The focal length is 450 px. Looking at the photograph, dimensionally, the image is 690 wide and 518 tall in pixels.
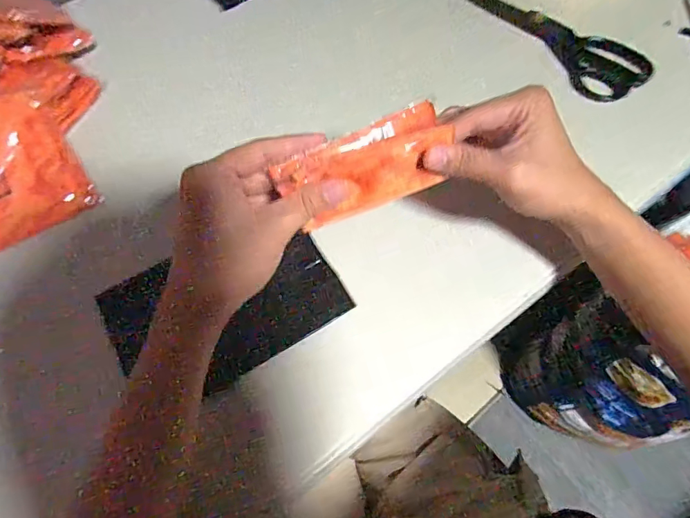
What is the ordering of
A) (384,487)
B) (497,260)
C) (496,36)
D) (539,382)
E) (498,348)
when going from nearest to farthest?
(497,260) → (384,487) → (496,36) → (539,382) → (498,348)

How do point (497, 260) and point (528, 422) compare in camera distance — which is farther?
point (528, 422)

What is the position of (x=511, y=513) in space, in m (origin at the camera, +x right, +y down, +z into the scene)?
(0.161, 0.245, 0.431)

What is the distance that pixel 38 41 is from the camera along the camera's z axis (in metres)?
0.438

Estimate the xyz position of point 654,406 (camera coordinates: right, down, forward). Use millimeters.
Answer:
(476, 227, 686)

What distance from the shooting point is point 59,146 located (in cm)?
41.5

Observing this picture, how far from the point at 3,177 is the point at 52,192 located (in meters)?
0.041

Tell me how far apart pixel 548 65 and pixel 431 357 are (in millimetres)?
357

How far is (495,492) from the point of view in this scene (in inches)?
17.51

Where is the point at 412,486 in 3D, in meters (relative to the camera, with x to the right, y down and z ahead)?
(0.066, 0.222, 0.436)

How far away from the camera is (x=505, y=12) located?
52.7 cm

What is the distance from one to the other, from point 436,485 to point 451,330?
160 millimetres

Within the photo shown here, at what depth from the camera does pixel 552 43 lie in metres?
0.495

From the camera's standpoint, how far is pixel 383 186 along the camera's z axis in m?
0.312

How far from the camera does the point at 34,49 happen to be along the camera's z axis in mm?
435

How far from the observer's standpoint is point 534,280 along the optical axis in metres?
0.383

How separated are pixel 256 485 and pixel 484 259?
26.8 centimetres

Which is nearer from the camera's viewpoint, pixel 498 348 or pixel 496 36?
pixel 496 36

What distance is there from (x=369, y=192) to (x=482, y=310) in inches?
6.51

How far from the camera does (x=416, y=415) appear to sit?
0.478 meters

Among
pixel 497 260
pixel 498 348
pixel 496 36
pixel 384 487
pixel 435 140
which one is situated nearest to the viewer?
pixel 435 140

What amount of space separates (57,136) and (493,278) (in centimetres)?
42.3

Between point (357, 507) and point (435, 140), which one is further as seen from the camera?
point (357, 507)
